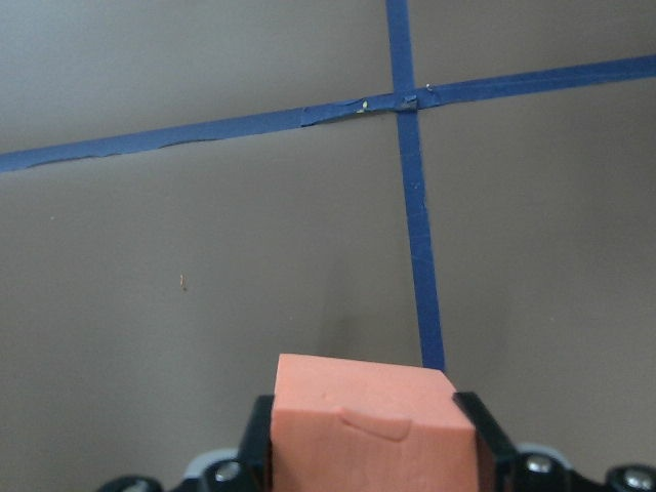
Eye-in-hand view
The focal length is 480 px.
Query: How far would my fingertips travel in a straight line to get to the orange block? Use centimetres. Roughly is fine. Format: JSON
Result: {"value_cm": 3}
